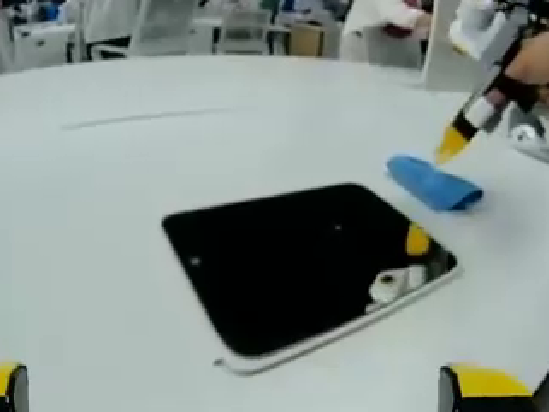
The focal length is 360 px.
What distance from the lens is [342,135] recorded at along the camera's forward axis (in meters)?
0.563

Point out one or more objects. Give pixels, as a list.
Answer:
- mirror (306, 265)

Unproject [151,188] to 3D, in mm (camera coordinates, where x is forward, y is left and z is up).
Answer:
(350, 123, 17)

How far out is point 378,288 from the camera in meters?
0.263

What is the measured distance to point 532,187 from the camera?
1.745 ft

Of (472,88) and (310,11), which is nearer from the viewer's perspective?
(472,88)

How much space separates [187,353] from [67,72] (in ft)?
2.965

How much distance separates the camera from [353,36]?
158.9 centimetres

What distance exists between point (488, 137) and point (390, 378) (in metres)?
0.751

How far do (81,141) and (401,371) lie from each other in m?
0.455

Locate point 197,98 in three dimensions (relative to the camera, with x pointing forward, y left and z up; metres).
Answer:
(0.651, 0.141, 0.203)

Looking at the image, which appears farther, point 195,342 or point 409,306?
point 409,306

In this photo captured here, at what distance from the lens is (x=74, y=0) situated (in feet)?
6.108

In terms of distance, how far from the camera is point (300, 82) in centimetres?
86.7

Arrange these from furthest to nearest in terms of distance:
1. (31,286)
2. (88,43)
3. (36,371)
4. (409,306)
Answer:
(88,43), (409,306), (31,286), (36,371)

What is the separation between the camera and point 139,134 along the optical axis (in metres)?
0.472

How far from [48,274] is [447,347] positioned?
295mm

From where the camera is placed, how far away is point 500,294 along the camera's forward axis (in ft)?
0.916
